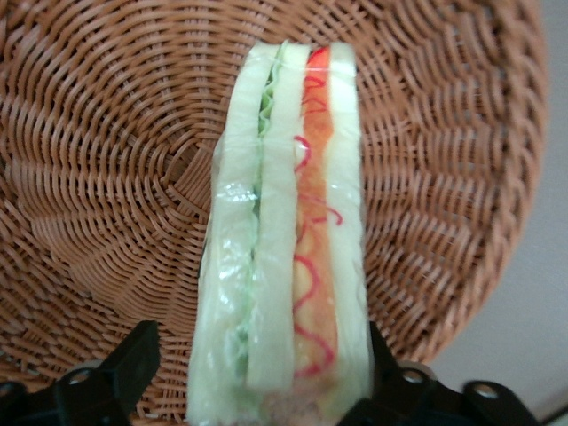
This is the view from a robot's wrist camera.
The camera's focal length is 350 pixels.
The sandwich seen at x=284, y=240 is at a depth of 11 centimeters.
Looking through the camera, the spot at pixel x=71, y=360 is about 19 centimeters away.
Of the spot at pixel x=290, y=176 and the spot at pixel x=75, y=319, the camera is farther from the spot at pixel x=75, y=319.
